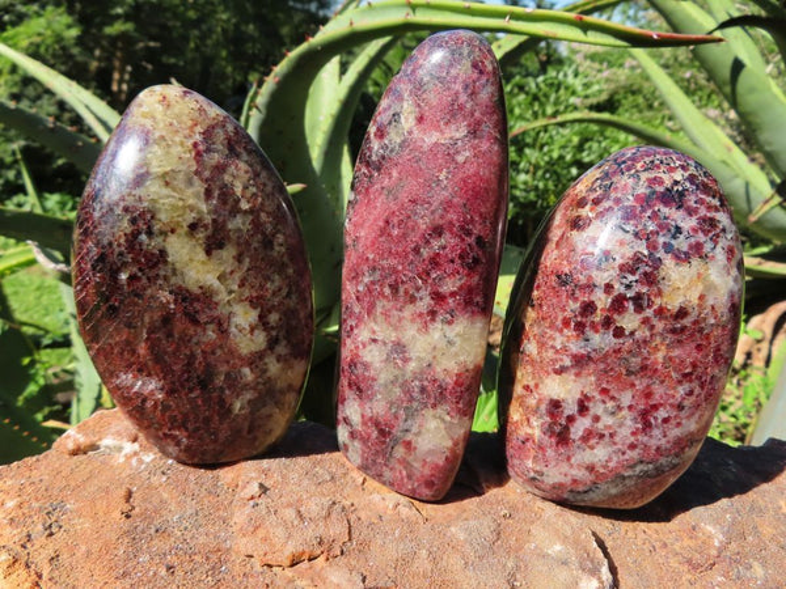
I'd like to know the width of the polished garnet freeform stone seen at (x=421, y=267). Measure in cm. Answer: 5.1 cm.
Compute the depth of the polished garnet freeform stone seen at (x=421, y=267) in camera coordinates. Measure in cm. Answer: 34.8 cm.
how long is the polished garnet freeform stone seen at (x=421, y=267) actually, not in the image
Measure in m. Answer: 0.158 m.
